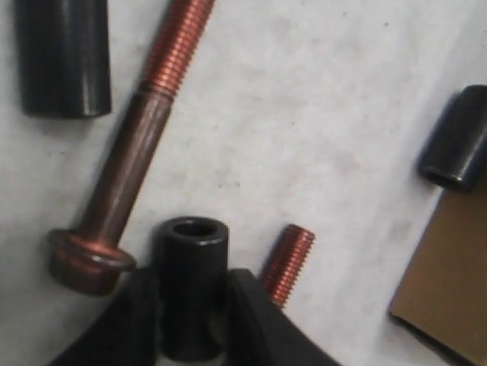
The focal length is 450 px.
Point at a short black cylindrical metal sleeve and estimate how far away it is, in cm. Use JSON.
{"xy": [191, 246], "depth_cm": 10.6}
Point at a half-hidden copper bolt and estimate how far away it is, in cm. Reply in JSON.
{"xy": [287, 262], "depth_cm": 13.0}
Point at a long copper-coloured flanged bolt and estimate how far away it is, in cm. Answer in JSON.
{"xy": [130, 160], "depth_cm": 10.0}
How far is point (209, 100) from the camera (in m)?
0.12
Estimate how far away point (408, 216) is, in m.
0.16
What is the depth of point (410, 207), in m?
0.16
